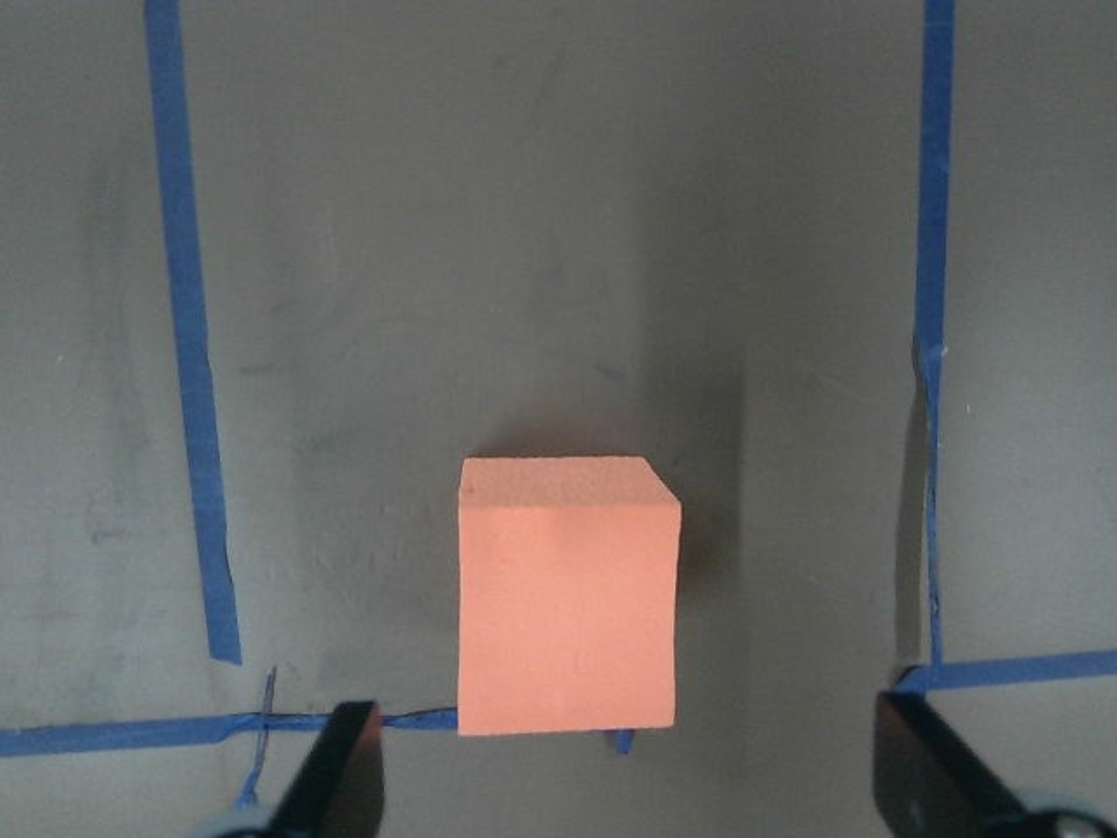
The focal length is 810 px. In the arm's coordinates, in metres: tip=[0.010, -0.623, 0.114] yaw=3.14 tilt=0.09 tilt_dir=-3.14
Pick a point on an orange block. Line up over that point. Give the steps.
Orange block: at (568, 549)
Spot straight below the gripper: (591, 622)
Error right in the picture ~ -0.006 m
Error up in the picture ~ 0.020 m
Picture right, in the arm's axes = (cos(yaw), sin(yaw)) = (cos(3.14), sin(3.14)) = (-1.000, 0.002)
Picture up, in the arm's axes = (-sin(yaw), cos(yaw)) = (-0.002, -1.000)
Move = error right * picture right + error up * picture up = -0.006 * (-1.000, 0.002) + 0.020 * (-0.002, -1.000) = (0.006, -0.020) m
New position = tip + move = (0.010, -0.623) + (0.006, -0.020) = (0.016, -0.643) m
Distance to move = sqrt(0.006**2 + (-0.020)**2) = 0.021 m
Lined up before the move (within 0.02 m)? 0.021 >= 0.02, so no
